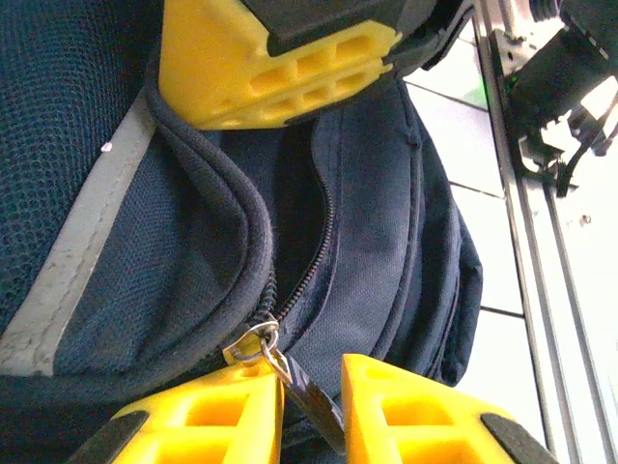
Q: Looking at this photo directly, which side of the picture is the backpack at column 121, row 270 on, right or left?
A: left
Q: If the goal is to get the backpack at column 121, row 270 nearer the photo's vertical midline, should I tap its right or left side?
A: left
